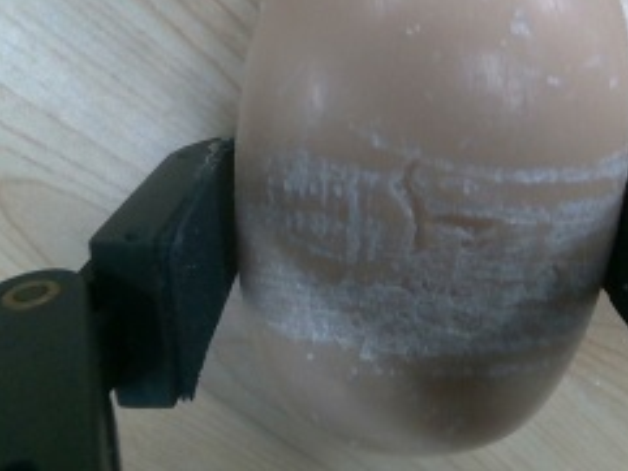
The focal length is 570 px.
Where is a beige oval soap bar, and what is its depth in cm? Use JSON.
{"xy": [431, 147], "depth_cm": 6.8}
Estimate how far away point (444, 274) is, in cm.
7.4
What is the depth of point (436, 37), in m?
0.065
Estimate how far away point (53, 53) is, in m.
0.095
